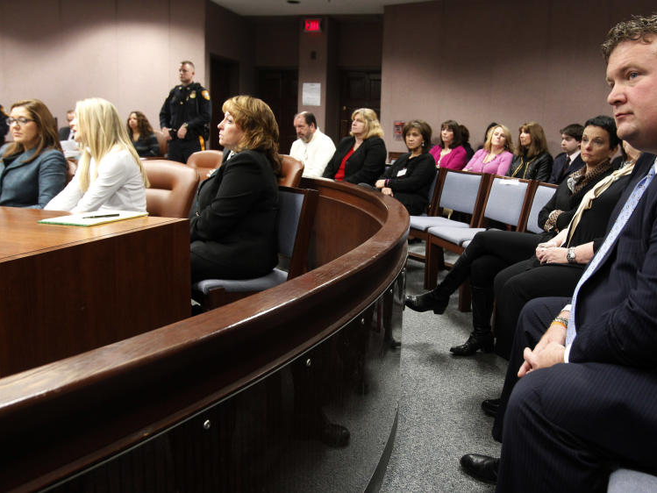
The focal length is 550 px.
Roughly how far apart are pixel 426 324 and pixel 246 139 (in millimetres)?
1455

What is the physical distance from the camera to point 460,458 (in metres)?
1.80

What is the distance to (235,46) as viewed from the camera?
10019mm

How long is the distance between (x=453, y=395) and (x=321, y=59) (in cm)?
847

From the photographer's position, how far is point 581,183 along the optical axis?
256 cm

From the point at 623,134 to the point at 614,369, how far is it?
532mm

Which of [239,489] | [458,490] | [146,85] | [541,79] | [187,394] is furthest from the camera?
[146,85]

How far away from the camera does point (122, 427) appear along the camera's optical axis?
23.1 inches

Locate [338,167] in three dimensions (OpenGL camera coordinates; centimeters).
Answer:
(10, 75, -528)

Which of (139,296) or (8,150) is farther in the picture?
(8,150)

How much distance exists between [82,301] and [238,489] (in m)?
1.24

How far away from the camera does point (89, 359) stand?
0.57 meters

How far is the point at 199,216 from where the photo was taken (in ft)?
8.58

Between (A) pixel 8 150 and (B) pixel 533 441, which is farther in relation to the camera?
(A) pixel 8 150

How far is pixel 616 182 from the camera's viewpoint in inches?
83.0

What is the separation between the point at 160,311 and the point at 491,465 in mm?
1353

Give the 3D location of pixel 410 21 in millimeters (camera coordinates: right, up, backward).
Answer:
(1313, 3574, -8644)

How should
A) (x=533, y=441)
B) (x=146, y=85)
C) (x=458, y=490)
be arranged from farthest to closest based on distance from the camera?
(x=146, y=85) > (x=458, y=490) > (x=533, y=441)

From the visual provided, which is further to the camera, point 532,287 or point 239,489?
point 532,287

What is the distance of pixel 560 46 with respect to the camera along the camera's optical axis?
744cm

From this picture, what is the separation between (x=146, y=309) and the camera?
6.98 feet

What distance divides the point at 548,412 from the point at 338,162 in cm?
438

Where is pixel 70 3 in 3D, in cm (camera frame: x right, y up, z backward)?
(-433, 410, -954)
